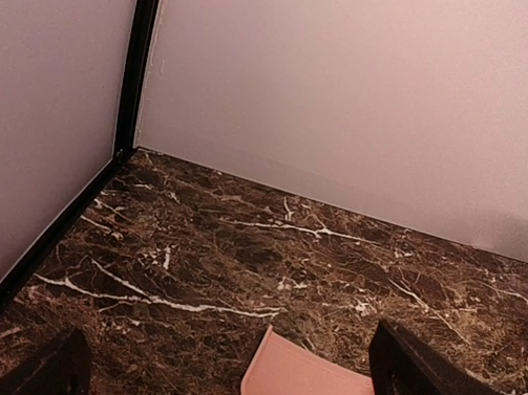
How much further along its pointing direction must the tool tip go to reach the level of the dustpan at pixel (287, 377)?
around 13.7 centimeters
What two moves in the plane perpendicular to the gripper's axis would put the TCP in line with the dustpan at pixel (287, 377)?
6.2 centimeters right; 24.4 centimeters down
